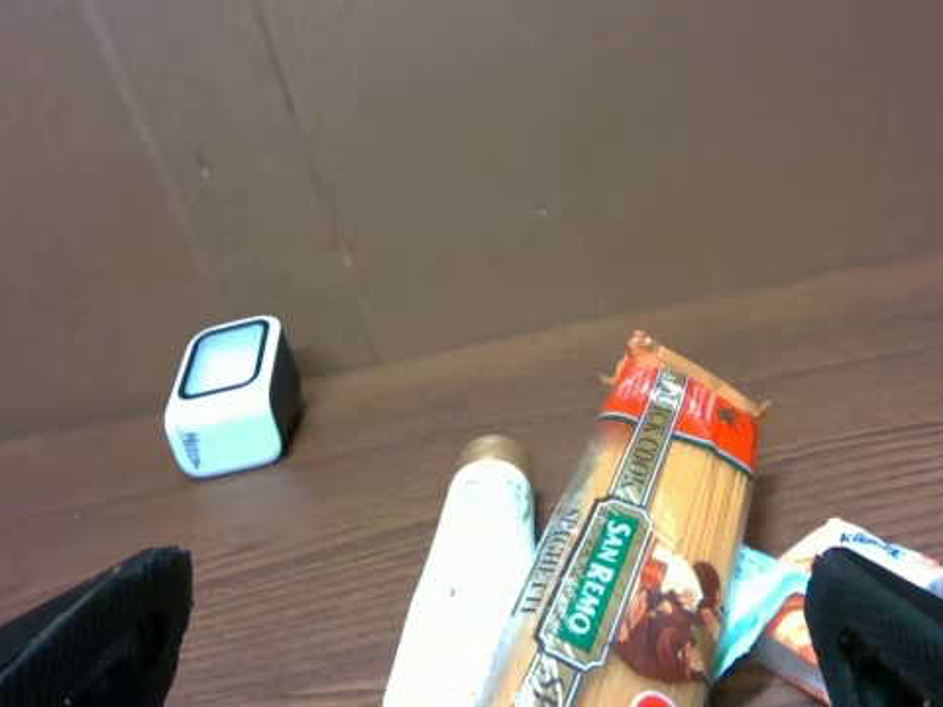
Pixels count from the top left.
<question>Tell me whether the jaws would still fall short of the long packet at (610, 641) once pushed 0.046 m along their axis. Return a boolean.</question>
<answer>true</answer>
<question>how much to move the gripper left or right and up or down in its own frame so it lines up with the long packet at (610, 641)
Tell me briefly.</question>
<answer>Move 0.041 m right and 0.119 m down.</answer>
